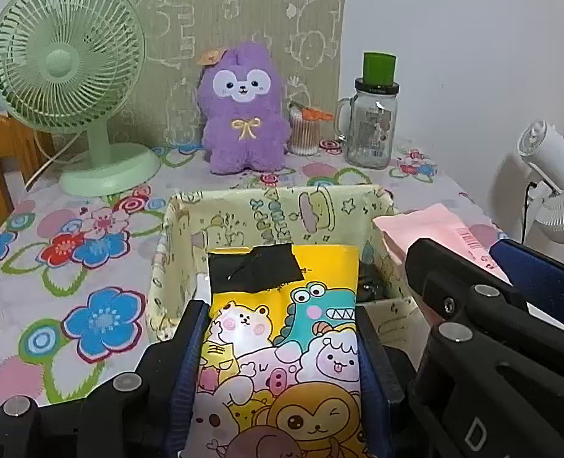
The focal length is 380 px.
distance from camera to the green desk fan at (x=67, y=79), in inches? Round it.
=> The camera is 15 in from the green desk fan at (x=67, y=79).
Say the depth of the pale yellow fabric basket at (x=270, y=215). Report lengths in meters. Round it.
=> Somewhere near 0.34 m.
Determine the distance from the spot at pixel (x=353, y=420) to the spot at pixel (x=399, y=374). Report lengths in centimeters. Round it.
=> Straight line: 2 cm.
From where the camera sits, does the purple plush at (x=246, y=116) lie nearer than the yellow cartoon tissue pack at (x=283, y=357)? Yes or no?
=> no
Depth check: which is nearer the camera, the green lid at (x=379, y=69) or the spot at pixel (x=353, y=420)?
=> The spot at pixel (x=353, y=420).
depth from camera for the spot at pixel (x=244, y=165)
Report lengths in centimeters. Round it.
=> 58 cm, roughly.
